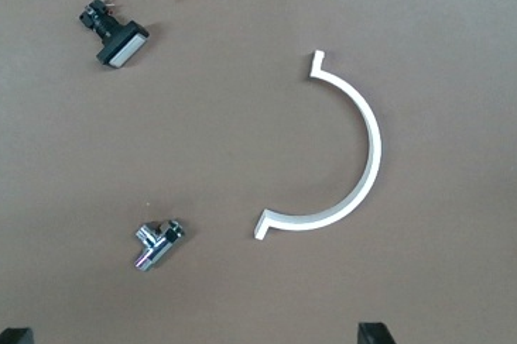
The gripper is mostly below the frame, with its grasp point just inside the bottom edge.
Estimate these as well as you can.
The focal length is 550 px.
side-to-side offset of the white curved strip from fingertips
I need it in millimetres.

The side offset from the fingertips to the white curved strip works out to 48 mm right.

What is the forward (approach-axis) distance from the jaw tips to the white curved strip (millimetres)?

The axial distance from the jaws to the white curved strip is 378 mm.

